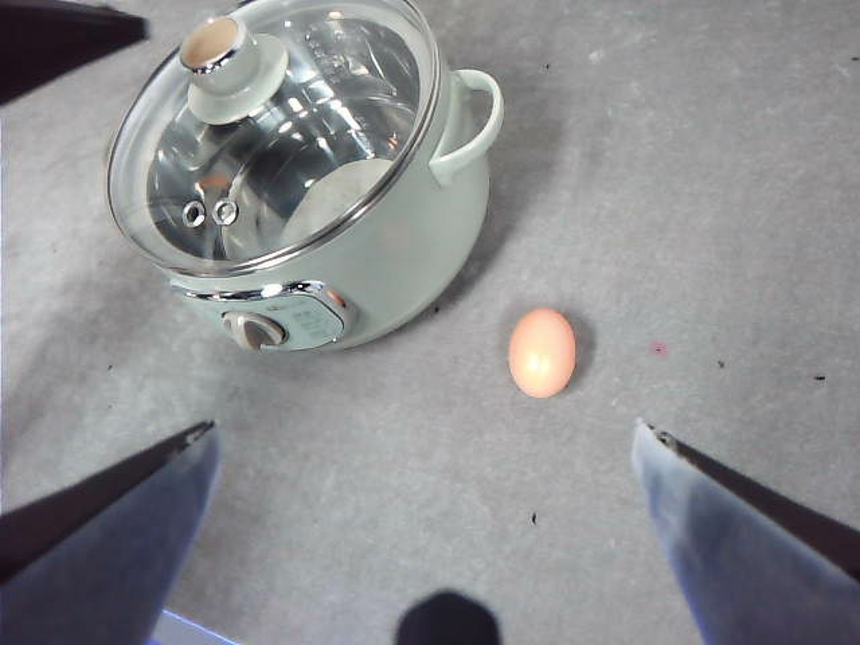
Q: Taking the camera as the origin, where is the egg? Express it as x, y, z in centimetres along x right, y up, z backward.
A: 6.3, -2.0, -37.5
